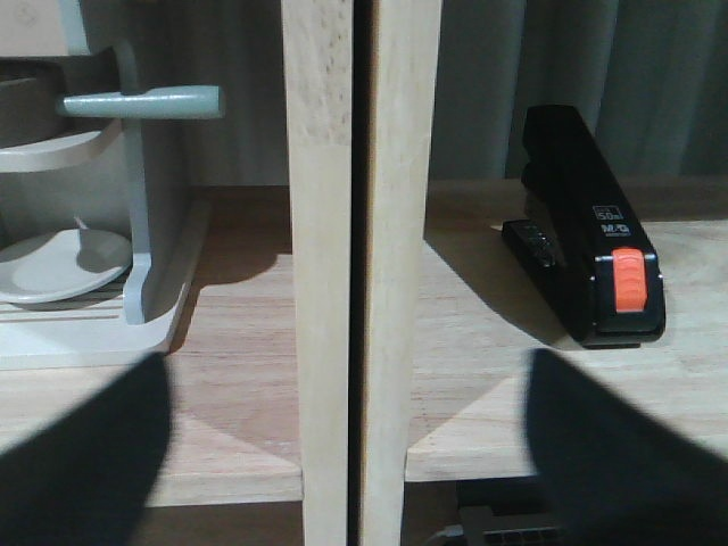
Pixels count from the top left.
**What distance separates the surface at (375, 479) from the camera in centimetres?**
The photo places the surface at (375, 479) at a depth of 22.7 centimetres.

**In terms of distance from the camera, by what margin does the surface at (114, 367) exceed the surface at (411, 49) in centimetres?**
Compared with the surface at (411, 49), the surface at (114, 367) is farther from the lens by 14.0 centimetres.

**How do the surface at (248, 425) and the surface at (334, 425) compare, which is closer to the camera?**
Comparing the surface at (248, 425) with the surface at (334, 425), the nearer to the camera is the surface at (334, 425).

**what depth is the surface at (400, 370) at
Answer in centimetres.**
Measured from the camera, the surface at (400, 370) is 20.3 centimetres away.

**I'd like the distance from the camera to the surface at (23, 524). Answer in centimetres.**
From the lens, the surface at (23, 524) is about 6.7 centimetres away.

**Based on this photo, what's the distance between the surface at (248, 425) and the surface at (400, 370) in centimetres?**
The actual distance between the surface at (248, 425) and the surface at (400, 370) is close to 8.8 centimetres.

